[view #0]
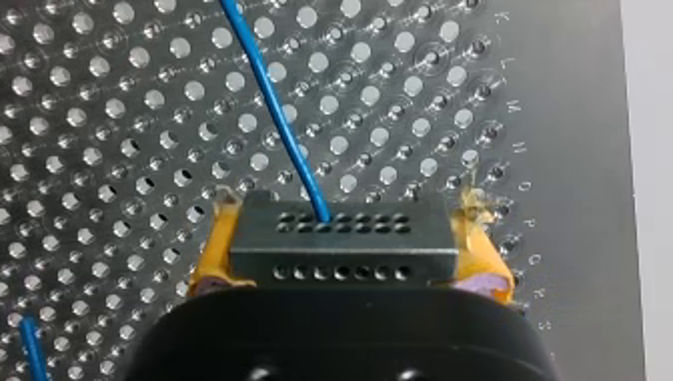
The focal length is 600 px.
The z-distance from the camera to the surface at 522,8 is 0.261 metres.
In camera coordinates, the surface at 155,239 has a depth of 0.315 metres.
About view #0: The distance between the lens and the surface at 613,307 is 0.311 metres.
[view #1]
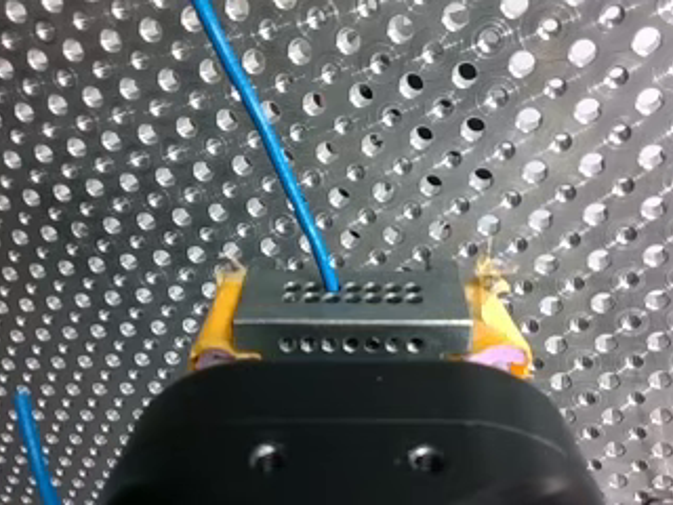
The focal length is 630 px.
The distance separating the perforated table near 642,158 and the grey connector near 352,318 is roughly 0.159 metres.
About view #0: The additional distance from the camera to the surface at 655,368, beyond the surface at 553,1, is 0.084 metres.
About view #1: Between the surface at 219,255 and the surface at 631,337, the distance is 0.185 metres.
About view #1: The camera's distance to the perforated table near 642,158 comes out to 0.223 metres.
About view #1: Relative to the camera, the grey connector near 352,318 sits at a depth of 0.114 metres.
